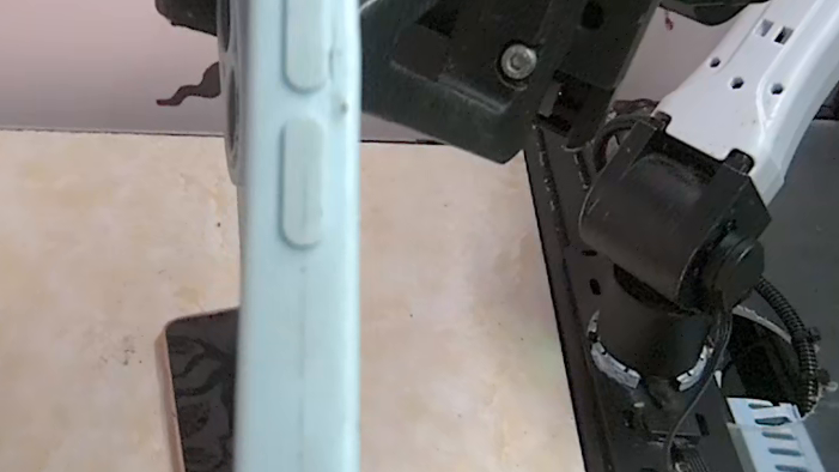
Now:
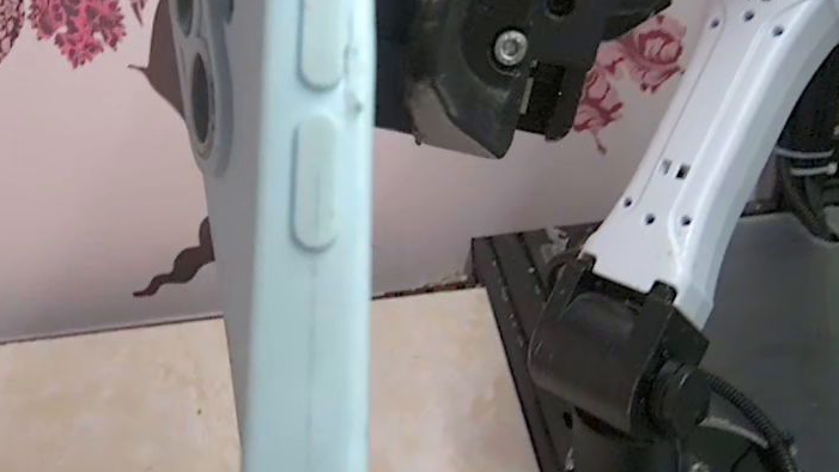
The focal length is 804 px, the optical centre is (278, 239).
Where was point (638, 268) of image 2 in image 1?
[715, 134]
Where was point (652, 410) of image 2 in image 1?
[703, 280]
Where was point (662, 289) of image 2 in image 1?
[739, 158]
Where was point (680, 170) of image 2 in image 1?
[780, 34]
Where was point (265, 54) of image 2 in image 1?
moved
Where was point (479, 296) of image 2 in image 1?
[516, 155]
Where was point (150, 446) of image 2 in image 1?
[166, 250]
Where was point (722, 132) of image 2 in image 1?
out of view
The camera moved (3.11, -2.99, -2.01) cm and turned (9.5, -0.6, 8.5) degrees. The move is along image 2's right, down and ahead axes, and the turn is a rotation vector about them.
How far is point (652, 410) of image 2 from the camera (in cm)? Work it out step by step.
In image 1: (703, 280)
Lens distortion: small, but non-square pixels can throw off triangulation
Estimated depth ≈ 42.0 cm
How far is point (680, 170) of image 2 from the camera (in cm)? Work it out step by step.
In image 1: (780, 34)
Lens distortion: small, but non-square pixels can throw off triangulation
Estimated depth ≈ 43.5 cm
